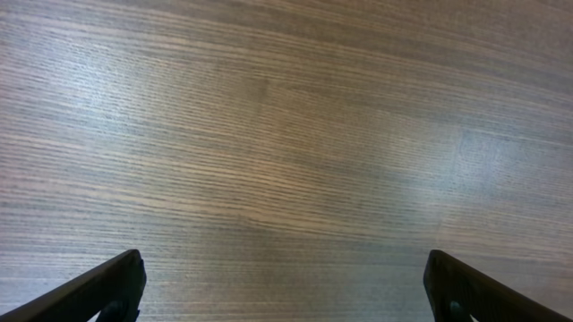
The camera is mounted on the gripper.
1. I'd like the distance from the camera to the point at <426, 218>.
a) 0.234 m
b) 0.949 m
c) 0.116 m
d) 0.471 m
a) 0.234 m
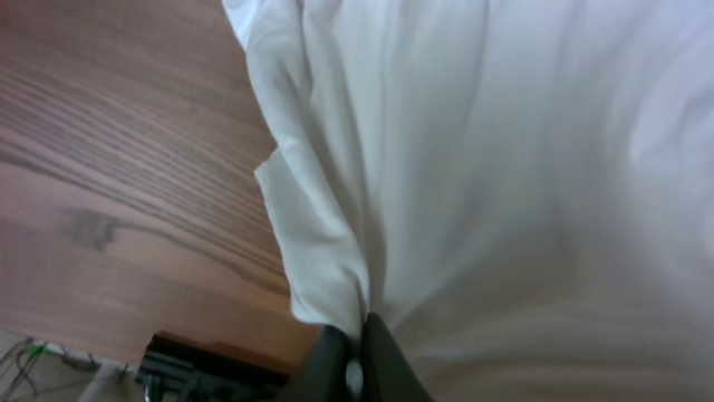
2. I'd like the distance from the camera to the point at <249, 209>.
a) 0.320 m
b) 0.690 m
a) 0.320 m
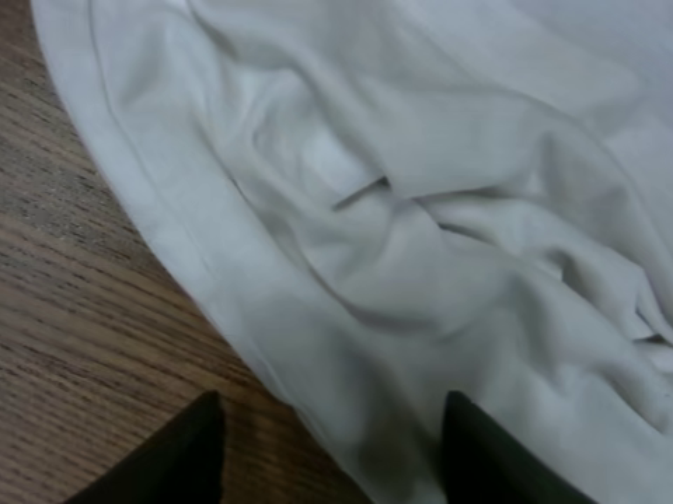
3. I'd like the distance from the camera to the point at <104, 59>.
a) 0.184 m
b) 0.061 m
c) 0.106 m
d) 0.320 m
c) 0.106 m
